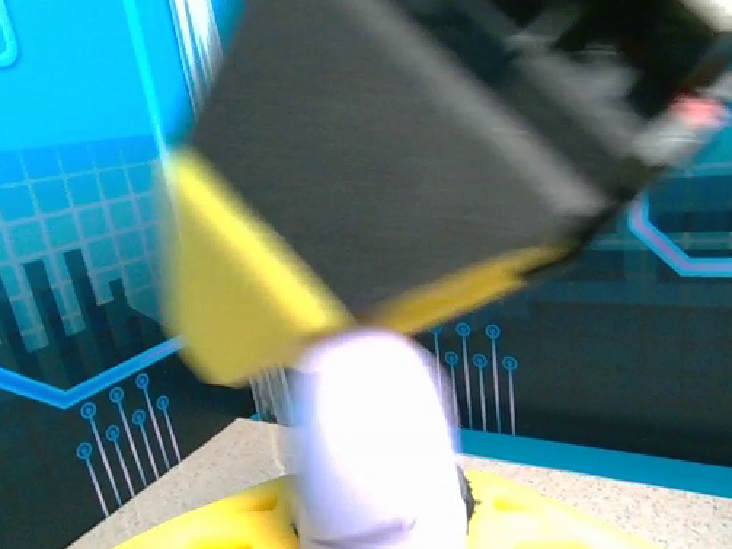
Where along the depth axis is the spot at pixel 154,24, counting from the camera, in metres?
0.693
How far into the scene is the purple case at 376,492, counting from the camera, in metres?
0.063
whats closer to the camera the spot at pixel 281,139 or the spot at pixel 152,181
spot at pixel 281,139
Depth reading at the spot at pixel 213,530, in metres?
0.070
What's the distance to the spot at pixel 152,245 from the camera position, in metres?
0.688
